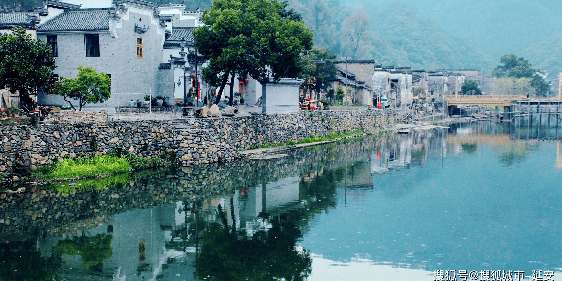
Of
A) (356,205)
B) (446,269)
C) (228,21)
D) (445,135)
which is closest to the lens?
(446,269)

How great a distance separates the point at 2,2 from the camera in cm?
5589

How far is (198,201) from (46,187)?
22.8ft

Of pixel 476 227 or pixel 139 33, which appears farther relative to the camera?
pixel 139 33

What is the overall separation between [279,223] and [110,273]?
6900 millimetres

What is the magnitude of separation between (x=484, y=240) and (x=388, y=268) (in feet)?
14.1

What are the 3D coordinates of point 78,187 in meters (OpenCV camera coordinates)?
(-9.13, 2.14, 23.26)

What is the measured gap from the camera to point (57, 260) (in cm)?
1489

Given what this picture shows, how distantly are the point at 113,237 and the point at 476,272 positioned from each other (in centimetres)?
1127

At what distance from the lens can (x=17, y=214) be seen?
19.1 metres

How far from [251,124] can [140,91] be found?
8.95 m

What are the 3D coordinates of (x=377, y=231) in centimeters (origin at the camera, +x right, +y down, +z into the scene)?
(331, 313, 1782)

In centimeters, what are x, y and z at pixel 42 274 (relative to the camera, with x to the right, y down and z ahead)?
(-640, 359, 1380)

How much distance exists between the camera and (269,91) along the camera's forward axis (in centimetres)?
3828

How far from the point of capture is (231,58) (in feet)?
109

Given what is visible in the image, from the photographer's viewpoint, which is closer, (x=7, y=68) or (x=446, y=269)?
(x=446, y=269)

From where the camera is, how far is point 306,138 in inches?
1646

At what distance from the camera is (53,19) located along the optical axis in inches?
1422

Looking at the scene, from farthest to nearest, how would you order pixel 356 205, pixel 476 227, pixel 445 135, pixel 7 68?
pixel 445 135 → pixel 7 68 → pixel 356 205 → pixel 476 227

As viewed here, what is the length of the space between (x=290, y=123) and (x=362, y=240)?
2405 cm

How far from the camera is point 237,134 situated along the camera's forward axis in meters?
33.6

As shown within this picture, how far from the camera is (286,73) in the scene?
1484 inches
